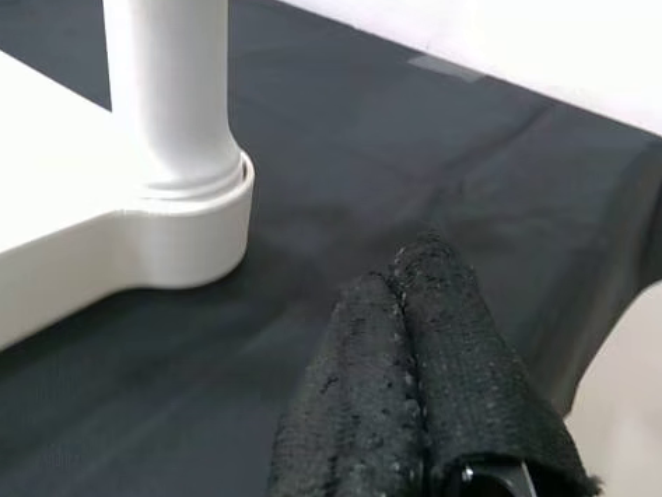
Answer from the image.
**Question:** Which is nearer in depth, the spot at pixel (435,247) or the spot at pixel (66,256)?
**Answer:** The spot at pixel (435,247).

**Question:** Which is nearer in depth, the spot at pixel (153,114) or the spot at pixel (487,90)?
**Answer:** The spot at pixel (153,114).

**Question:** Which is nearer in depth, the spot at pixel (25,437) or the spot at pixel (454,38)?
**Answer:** The spot at pixel (25,437).

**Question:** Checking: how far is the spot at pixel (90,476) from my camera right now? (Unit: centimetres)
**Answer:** 16 centimeters.

